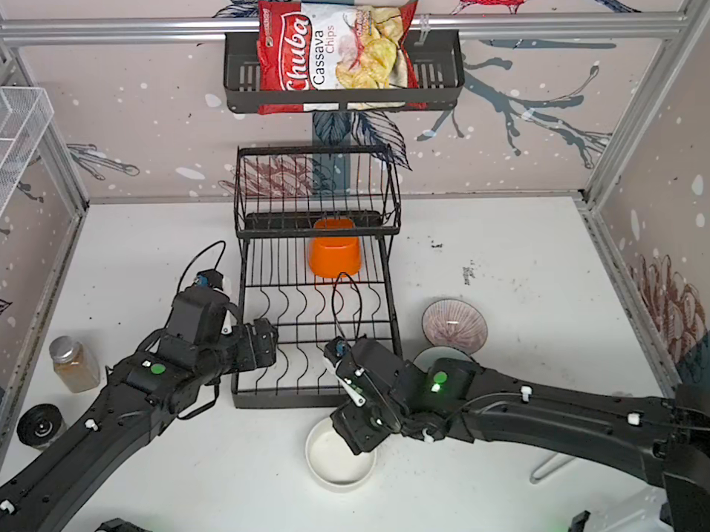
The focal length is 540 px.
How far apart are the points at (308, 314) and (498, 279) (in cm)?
39.5
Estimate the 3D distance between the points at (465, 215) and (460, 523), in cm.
64.4
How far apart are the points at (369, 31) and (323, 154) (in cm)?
36.5
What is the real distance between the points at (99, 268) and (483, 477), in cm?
82.2
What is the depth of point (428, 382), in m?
0.602
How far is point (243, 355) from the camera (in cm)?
74.0
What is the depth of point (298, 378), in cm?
93.1
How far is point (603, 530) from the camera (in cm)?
61.0
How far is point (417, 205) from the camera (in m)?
1.226
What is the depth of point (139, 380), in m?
0.586
